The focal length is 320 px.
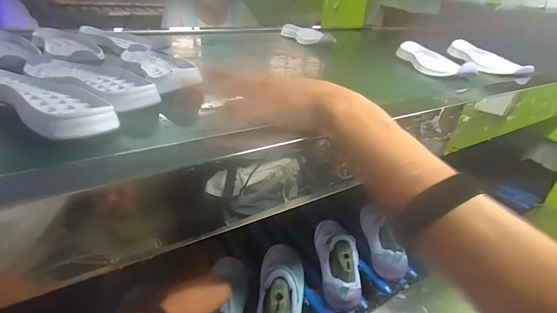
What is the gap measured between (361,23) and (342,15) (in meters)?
0.107

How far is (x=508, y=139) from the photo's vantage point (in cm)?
87.0

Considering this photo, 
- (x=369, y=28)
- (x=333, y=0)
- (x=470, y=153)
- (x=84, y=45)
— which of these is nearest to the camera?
(x=84, y=45)

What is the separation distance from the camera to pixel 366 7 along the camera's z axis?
1.194m

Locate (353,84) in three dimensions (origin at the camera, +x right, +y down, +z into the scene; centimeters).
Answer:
(30.9, -29.5, 129.6)

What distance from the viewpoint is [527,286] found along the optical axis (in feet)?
0.579

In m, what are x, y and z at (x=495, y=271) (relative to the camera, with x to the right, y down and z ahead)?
(0.128, 0.068, 0.186)

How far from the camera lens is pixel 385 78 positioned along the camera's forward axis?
121.5 cm

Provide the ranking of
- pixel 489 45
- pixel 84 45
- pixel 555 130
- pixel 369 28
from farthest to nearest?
pixel 369 28 → pixel 489 45 → pixel 555 130 → pixel 84 45

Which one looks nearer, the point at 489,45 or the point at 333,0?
the point at 489,45

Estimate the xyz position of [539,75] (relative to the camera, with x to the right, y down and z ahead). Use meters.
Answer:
(0.632, -0.195, 0.764)

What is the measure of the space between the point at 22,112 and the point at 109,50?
0.343 meters

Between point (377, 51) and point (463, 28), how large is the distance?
0.325 meters

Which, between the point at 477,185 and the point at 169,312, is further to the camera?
the point at 477,185

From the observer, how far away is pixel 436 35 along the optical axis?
100.7 cm

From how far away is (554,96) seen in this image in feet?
2.492

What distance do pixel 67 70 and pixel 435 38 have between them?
1012 millimetres

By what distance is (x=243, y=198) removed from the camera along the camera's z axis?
24.24 inches

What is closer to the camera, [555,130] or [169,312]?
[169,312]

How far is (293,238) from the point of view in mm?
760

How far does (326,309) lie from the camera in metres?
0.567

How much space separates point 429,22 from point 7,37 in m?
1.094

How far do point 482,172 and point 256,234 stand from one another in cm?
70.1
